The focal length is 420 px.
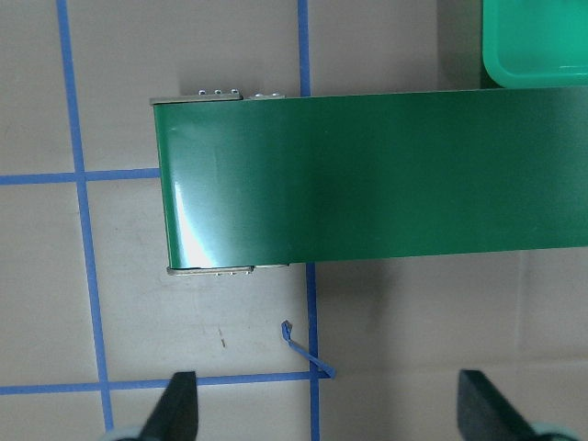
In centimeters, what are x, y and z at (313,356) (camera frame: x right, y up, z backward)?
(1.8, -15.6, -48.5)

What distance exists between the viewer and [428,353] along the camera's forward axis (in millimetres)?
492

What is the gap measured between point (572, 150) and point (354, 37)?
0.770 feet

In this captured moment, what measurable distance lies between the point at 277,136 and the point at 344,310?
0.712 ft

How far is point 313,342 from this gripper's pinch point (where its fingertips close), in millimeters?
334

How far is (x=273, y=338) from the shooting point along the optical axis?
483mm

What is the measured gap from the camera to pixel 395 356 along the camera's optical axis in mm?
491

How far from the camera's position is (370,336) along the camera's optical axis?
19.14 inches

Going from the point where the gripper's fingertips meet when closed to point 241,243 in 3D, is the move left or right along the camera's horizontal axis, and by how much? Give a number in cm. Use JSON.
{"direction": "left", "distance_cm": 6.4}

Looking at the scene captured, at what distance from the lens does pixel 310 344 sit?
48.5 cm

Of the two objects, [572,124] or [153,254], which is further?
[153,254]

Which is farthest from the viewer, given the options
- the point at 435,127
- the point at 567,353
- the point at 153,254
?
the point at 567,353

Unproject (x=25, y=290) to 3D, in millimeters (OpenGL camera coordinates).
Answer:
(-299, -78, -464)

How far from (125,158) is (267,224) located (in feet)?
0.585

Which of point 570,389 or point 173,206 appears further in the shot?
point 570,389

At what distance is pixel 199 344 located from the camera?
481mm

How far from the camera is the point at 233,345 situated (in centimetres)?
48.3

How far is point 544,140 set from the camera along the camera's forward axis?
1.261 ft

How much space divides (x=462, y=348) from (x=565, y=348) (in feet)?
0.405

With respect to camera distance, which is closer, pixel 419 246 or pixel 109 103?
pixel 419 246

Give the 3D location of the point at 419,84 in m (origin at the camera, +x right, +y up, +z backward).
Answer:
(0.127, 0.142, -0.445)

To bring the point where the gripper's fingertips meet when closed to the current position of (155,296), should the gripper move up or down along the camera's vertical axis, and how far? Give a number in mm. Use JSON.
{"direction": "down", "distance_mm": 26}

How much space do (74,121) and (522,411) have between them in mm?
604

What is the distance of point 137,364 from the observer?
482 millimetres

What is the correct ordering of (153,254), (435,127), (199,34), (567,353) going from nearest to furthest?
(435,127) → (199,34) → (153,254) → (567,353)

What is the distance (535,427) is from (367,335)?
241mm

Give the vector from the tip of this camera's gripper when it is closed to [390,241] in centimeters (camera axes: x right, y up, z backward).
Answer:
(7.3, 3.9, -23.3)
